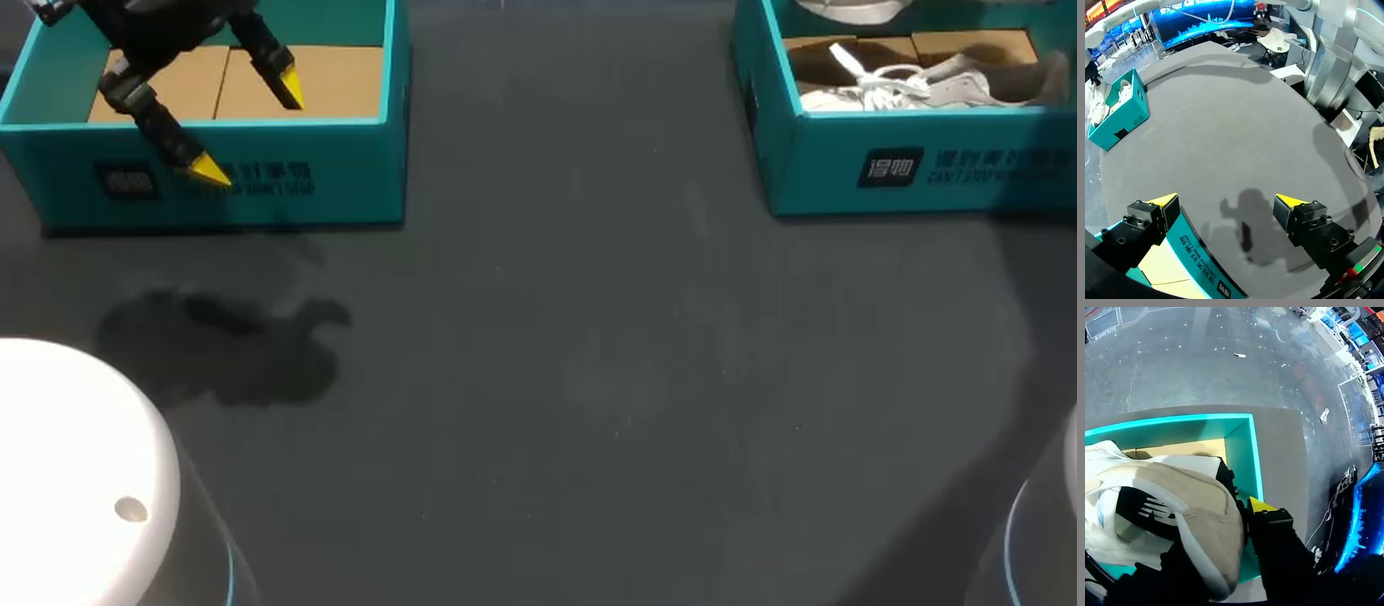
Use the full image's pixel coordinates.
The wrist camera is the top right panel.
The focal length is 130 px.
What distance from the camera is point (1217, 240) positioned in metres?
0.291

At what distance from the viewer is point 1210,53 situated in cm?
68.9

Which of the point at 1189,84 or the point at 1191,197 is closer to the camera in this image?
the point at 1191,197

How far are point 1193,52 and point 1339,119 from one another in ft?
3.734

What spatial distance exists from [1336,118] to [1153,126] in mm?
1084

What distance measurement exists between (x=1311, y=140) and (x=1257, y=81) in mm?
344

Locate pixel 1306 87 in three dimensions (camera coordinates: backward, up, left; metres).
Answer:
(-0.755, 0.435, -0.508)

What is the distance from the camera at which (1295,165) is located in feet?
1.219

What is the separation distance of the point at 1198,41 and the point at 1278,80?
118.33 inches

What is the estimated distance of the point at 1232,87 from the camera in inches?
20.40

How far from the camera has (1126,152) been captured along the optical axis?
1.345ft

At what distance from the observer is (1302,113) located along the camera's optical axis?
453 millimetres

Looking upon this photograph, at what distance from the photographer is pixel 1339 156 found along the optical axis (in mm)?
374

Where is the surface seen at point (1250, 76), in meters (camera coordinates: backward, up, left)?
(-0.548, 0.339, -0.075)

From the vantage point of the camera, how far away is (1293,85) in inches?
33.67

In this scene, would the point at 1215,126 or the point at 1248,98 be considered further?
the point at 1248,98

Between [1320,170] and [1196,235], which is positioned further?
[1320,170]

